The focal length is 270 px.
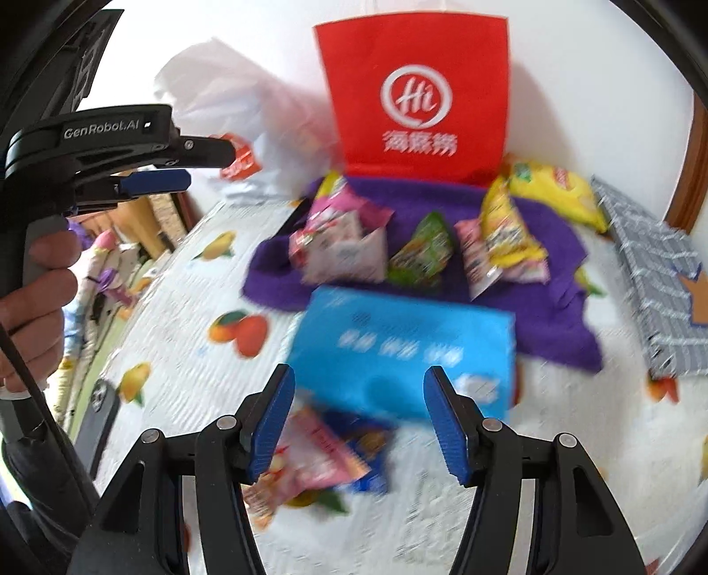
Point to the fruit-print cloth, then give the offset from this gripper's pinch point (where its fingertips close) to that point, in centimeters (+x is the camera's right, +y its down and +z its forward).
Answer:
[186, 327], offset (-21.4, -0.3, 15.7)

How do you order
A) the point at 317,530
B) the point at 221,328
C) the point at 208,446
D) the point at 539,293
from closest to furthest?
1. the point at 208,446
2. the point at 317,530
3. the point at 539,293
4. the point at 221,328

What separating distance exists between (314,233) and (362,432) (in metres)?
0.187

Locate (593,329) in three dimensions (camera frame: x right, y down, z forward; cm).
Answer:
(24.2, 2.9, 20.4)

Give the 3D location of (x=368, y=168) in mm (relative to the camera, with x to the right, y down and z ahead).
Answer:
(13, -192, 362)

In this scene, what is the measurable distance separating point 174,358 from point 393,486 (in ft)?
0.877

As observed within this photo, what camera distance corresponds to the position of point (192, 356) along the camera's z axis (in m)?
0.261

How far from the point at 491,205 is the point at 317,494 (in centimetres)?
29.6

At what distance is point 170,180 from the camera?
15.2 centimetres

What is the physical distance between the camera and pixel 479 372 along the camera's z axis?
0.152m

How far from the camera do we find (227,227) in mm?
404

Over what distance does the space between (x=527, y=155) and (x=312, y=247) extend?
0.400 metres

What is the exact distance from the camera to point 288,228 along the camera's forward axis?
322mm

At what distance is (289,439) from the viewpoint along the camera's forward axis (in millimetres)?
166

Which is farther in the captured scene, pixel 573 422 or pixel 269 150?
pixel 269 150

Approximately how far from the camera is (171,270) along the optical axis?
0.368m

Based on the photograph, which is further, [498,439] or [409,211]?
[409,211]

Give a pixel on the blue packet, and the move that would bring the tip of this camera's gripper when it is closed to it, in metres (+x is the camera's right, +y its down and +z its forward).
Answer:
(398, 350), offset (0.024, -0.006, 0.040)

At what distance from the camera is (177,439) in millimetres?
65

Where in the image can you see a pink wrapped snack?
[310,460]
